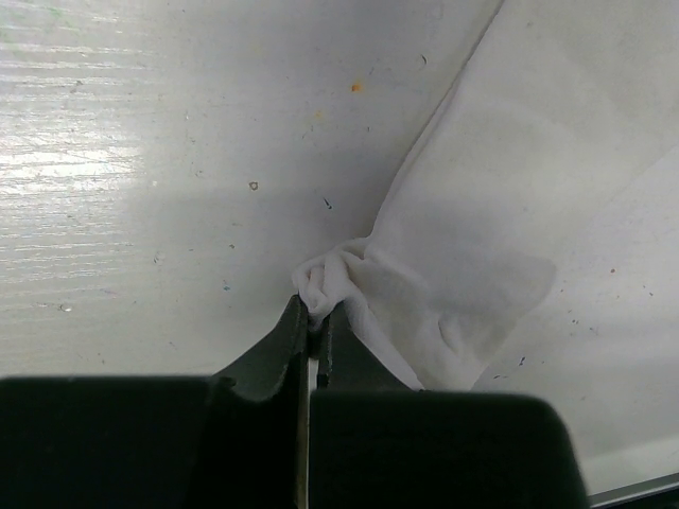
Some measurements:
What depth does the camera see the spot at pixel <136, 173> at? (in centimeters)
~12.0 cm

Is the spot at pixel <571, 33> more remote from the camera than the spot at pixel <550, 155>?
No

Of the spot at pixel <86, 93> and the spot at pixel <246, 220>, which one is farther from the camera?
The spot at pixel <246, 220>

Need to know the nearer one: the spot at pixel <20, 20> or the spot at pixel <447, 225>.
The spot at pixel <20, 20>

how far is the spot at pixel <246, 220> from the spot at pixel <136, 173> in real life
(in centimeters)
~3.5 cm

